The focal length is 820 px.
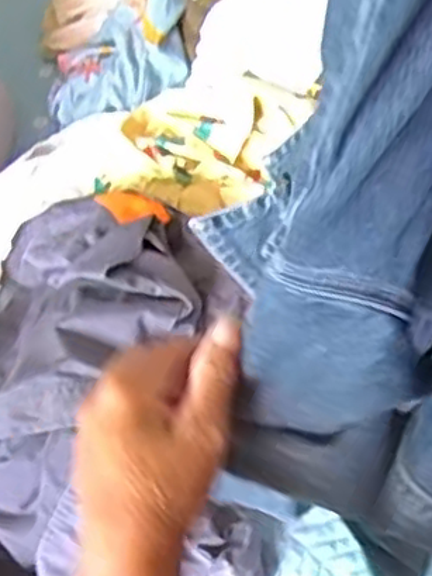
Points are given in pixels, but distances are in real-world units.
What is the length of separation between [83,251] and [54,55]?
0.471 metres

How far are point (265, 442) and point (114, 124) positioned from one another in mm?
726

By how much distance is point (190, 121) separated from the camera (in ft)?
3.404

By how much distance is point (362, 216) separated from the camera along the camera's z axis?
1.076ft

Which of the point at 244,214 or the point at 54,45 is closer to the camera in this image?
the point at 244,214

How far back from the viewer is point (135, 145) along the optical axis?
102.6 centimetres

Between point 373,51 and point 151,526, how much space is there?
204 millimetres

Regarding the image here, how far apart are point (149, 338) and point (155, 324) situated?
16mm

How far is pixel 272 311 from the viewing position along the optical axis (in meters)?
0.366

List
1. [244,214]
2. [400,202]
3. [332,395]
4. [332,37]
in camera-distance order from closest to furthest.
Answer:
[332,37] < [400,202] < [332,395] < [244,214]

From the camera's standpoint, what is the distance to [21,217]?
1035 mm

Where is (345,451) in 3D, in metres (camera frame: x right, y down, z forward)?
(0.061, 0.076, 0.384)

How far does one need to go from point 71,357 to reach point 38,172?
32.1 centimetres

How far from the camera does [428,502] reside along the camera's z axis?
368 mm

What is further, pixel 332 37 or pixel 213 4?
pixel 213 4

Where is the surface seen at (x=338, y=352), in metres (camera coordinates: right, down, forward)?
(0.056, 0.029, 0.373)

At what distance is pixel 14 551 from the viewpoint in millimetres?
815

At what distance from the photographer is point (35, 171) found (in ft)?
3.454

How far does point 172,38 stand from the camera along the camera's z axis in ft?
3.548

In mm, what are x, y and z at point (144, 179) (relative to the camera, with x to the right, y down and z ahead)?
(-86, -132, 1008)

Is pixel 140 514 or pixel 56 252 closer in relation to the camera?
pixel 140 514

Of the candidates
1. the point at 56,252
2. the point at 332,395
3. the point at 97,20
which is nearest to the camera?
the point at 332,395

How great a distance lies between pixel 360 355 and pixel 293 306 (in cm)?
4.0
